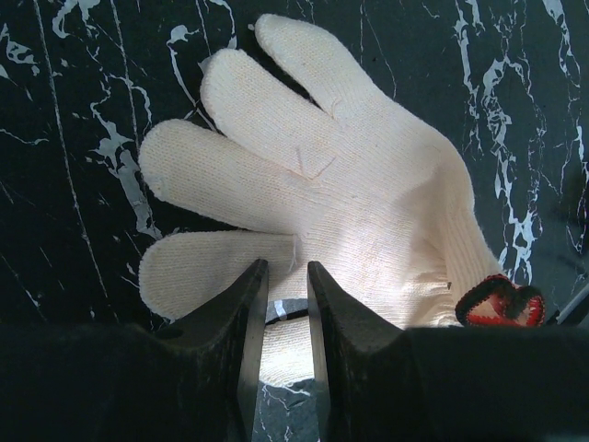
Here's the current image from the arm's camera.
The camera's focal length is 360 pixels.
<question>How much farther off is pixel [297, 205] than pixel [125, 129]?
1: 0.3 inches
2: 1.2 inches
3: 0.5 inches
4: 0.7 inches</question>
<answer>2</answer>
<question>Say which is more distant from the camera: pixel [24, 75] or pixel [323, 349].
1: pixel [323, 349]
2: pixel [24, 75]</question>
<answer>2</answer>
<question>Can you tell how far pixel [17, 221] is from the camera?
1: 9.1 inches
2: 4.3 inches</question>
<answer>2</answer>
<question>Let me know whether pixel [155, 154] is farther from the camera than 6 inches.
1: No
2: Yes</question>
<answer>1</answer>
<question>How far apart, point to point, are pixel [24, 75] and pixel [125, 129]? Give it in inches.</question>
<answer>1.2 inches</answer>
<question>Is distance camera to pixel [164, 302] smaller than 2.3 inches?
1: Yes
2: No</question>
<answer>2</answer>
